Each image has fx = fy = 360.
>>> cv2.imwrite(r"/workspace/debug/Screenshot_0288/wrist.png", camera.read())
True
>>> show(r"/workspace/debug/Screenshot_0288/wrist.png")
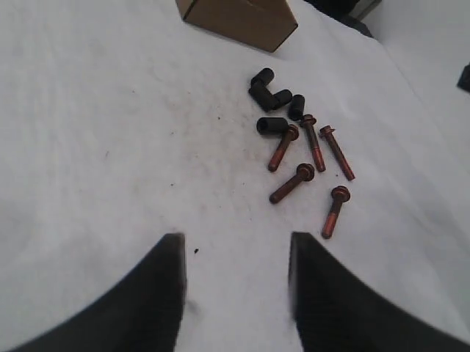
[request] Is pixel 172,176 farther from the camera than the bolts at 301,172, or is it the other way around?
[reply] bolts at 301,172
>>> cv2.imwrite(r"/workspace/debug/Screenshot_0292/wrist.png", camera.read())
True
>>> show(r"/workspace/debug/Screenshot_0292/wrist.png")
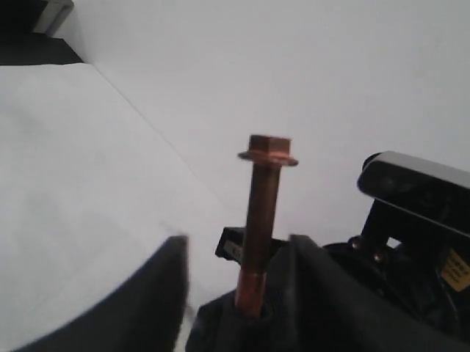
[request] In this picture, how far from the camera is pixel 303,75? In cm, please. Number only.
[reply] 58.7
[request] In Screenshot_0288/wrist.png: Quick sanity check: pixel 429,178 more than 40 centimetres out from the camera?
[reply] yes
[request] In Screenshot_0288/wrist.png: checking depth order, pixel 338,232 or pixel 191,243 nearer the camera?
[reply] pixel 191,243
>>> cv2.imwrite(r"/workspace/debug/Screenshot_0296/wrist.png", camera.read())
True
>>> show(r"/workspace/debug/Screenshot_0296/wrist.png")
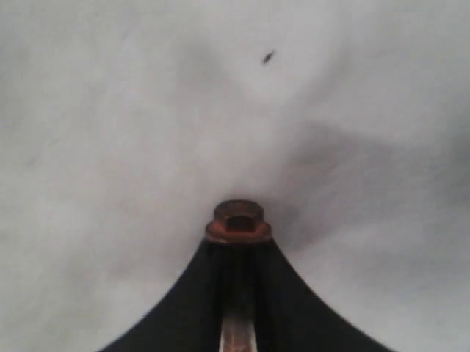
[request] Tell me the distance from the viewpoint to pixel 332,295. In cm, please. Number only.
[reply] 12.9
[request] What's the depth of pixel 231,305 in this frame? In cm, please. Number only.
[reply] 10.4
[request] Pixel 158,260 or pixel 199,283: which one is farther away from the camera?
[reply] pixel 158,260
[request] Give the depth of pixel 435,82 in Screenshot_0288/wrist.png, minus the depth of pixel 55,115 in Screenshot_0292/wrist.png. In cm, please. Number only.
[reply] 23.8
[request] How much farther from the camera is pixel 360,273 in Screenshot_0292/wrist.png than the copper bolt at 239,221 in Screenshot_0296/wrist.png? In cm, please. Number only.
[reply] 6.4
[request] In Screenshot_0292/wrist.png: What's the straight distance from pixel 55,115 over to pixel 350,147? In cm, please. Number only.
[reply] 45.7
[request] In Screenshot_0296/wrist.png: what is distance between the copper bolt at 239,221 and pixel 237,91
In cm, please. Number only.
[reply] 4.0
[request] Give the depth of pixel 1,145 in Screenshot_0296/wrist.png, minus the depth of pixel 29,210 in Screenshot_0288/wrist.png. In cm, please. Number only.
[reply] -8.8
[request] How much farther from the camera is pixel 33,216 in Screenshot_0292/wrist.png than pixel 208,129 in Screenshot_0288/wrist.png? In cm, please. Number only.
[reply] 7.3
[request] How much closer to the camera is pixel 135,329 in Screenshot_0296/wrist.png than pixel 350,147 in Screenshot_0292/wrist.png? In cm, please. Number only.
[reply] 52.8
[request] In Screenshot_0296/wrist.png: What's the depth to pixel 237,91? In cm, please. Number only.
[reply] 11.4
